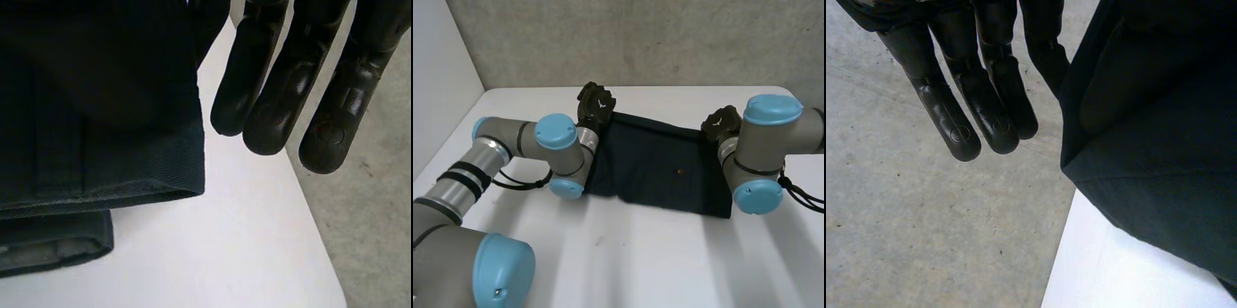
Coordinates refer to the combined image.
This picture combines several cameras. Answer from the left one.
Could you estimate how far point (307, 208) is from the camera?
22.60 inches

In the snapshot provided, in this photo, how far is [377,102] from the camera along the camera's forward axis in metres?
0.508

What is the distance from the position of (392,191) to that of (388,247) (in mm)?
93

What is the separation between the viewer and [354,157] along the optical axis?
0.538 m

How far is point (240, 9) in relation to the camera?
56.1 centimetres

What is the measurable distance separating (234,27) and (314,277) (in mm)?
403

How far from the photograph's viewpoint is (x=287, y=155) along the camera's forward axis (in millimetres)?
580

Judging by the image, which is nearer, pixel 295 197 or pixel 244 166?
pixel 244 166

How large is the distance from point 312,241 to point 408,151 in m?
0.195

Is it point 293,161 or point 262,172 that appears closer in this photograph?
point 262,172

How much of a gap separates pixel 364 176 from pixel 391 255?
0.138 meters

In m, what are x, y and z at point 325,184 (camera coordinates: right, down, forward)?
(0.196, 0.050, 0.567)

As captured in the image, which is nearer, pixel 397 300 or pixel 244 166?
pixel 244 166

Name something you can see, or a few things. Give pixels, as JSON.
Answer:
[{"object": "shorts", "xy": [48, 85]}]

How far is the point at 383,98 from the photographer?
50.3 cm

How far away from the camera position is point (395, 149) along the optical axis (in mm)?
511

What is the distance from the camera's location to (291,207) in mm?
510

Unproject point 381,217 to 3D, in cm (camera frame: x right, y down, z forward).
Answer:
(27.6, 10.0, 54.1)
